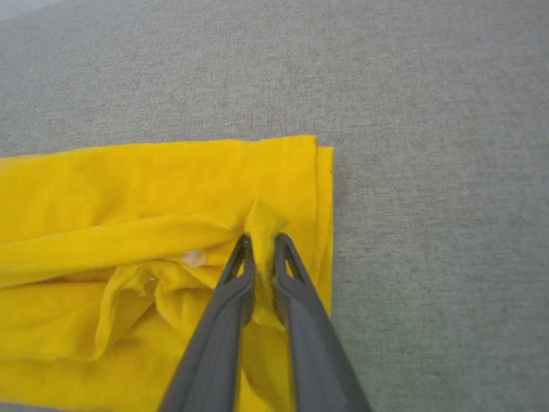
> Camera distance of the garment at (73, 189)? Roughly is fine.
13 centimetres
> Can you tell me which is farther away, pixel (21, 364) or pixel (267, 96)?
pixel (267, 96)
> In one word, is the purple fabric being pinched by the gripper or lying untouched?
Yellow
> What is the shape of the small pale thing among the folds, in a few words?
Small and roundish
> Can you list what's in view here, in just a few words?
Folded yellow fabric, dark gripper jaws, grey surface
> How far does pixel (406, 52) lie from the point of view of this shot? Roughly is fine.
17 centimetres
